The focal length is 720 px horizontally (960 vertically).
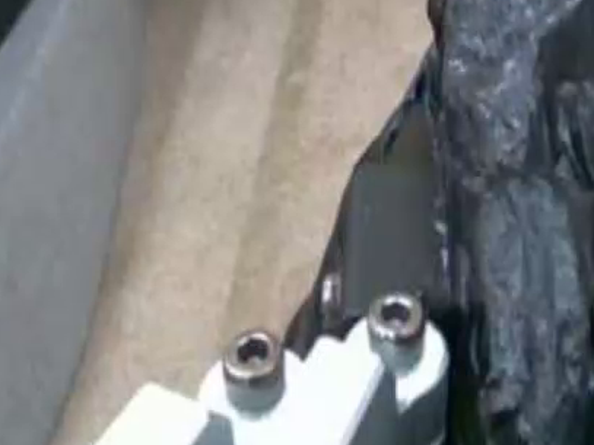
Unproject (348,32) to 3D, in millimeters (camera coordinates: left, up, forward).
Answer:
(-64, 172, 854)

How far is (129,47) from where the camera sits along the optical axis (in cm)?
86.6

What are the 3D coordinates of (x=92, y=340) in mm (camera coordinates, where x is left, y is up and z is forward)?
(175, -76, 659)

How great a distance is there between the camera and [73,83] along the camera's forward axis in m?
0.687

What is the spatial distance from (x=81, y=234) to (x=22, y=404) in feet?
0.445

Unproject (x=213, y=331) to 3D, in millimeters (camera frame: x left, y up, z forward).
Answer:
(68, -69, 627)

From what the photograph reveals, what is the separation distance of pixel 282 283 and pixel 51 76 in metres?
0.243

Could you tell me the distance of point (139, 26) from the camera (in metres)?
0.947

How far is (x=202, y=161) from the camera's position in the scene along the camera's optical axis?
0.778 m

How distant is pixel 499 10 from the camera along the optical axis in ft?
0.343

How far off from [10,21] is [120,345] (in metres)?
0.231

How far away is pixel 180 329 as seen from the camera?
0.638 m

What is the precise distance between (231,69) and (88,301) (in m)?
0.308

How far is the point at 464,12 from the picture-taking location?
10.6cm

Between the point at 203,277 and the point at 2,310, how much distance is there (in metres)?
0.176

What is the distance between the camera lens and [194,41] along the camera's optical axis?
0.945 metres

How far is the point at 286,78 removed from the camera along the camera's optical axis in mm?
833
